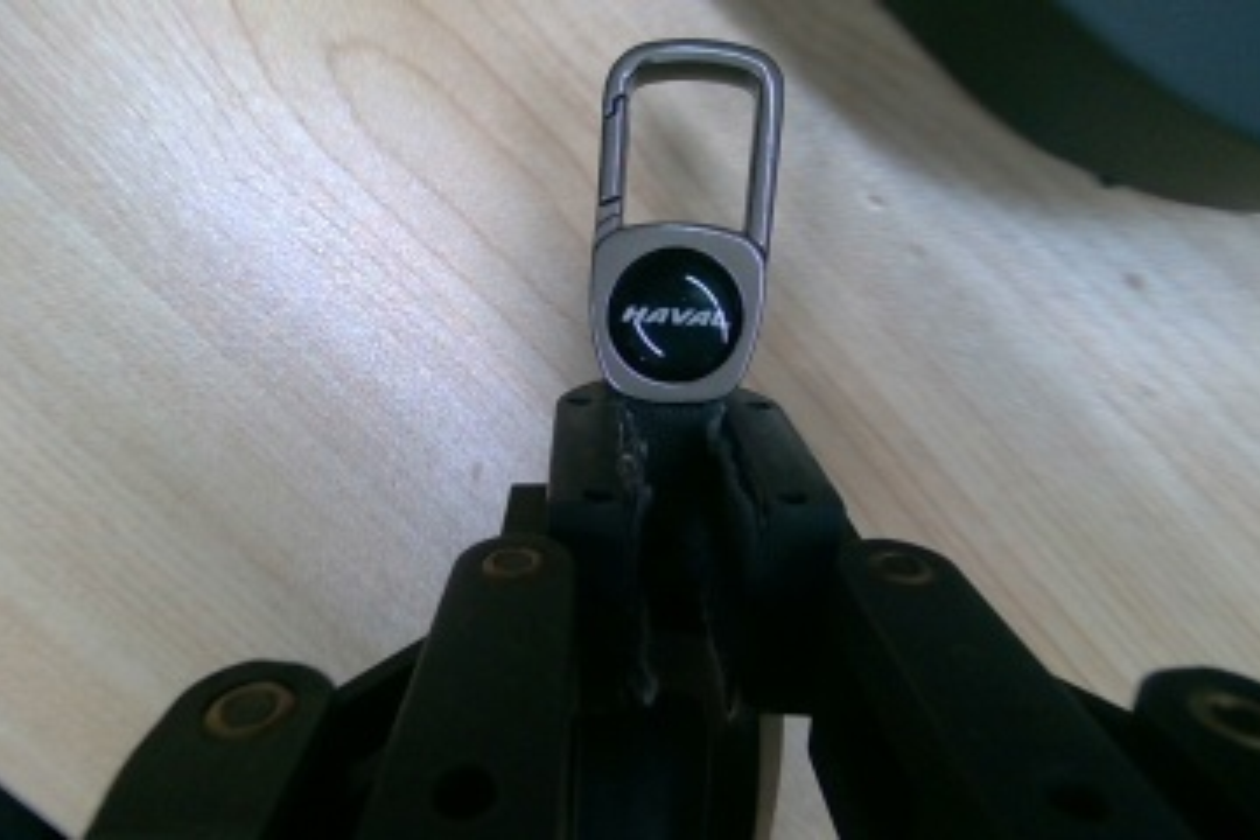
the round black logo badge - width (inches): 0.6
